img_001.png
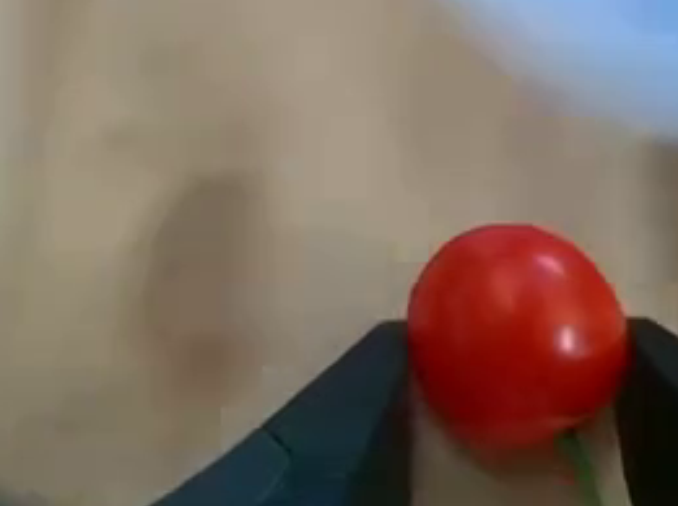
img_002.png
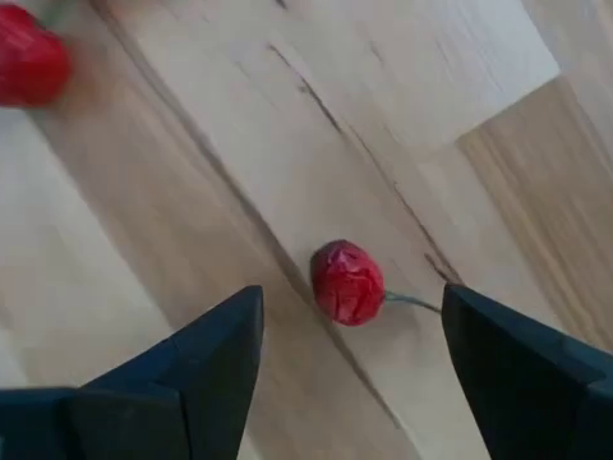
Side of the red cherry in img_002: left.
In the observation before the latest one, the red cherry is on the right.
